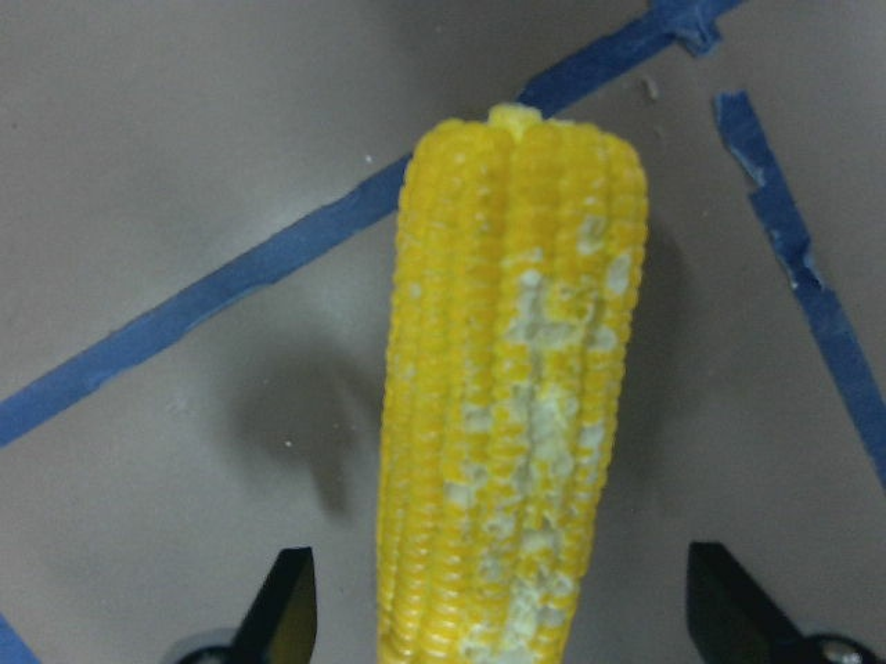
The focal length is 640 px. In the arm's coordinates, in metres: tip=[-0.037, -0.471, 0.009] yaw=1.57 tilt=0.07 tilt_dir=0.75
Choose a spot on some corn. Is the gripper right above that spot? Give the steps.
Corn: at (521, 227)
Going straight down, the gripper lands at: (496, 564)
Offset right in the image ≈ 0.001 m
Offset up in the image ≈ 0.083 m
Image right, in the arm's axes = (cos(yaw), sin(yaw)) = (cos(1.57), sin(1.57)) = (0.001, 1.000)
Image up, in the arm's axes = (-sin(yaw), cos(yaw)) = (-1.000, 0.001)
Move = offset right × image right + offset up × image up = 0.001 × (0.001, 1.000) + 0.083 × (-1.000, 0.001) = (-0.083, 0.001) m
Target = tip + move = (-0.037, -0.471) + (-0.083, 0.001) = (-0.120, -0.470) m
Length of the move = √((-0.083)² + 0.001²) = 0.083 m
Lined up (within 0.02 m)? 0.083 ≥ 0.02, so no
